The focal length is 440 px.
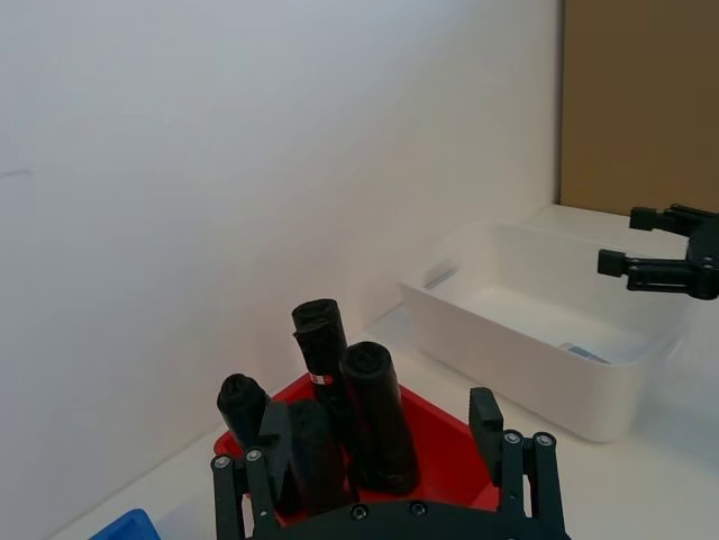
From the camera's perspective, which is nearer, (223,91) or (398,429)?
(398,429)

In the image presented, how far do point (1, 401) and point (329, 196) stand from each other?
0.38 m

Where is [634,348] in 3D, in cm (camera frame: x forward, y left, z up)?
(51.5, -32.0, -10.0)

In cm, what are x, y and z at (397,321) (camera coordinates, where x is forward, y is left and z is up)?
(64.8, -5.2, -8.4)

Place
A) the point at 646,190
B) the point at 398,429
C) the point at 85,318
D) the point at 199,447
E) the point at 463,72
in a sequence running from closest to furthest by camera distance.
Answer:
the point at 398,429, the point at 85,318, the point at 199,447, the point at 463,72, the point at 646,190

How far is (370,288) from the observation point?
63.7cm

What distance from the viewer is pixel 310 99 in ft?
1.64

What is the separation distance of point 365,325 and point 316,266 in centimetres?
13.7

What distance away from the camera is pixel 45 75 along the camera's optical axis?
1.137ft

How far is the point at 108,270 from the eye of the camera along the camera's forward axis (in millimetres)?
412

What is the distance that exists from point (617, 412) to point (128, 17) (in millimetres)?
541

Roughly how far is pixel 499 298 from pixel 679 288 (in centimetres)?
34.8

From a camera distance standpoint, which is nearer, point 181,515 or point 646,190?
point 181,515

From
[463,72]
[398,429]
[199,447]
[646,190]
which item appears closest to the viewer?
[398,429]

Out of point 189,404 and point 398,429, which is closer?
point 398,429

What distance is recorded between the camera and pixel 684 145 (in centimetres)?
66.6

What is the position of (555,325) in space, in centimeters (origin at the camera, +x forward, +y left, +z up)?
(57.8, -25.4, -8.2)

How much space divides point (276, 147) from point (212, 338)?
0.738 ft

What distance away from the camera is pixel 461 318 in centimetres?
47.7

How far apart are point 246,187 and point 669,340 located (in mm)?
435

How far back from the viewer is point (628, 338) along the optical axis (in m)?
0.53

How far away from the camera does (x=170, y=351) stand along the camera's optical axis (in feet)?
1.55

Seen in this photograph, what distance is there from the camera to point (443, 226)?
0.70 meters
